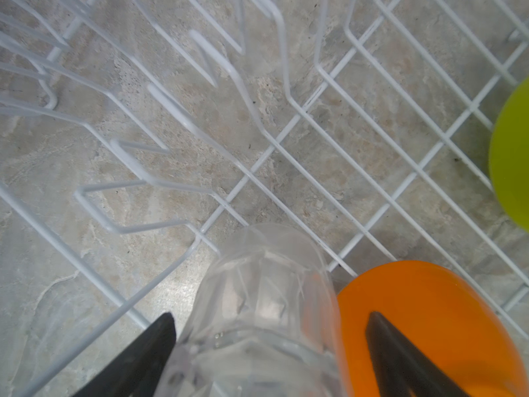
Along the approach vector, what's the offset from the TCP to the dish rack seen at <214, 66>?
12.9 cm
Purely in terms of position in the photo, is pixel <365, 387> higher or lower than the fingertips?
lower
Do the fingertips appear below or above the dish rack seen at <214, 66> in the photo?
below
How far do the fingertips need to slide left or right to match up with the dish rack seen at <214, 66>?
left: 4.0 cm
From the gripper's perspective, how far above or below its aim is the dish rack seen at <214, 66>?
up: 9.5 cm
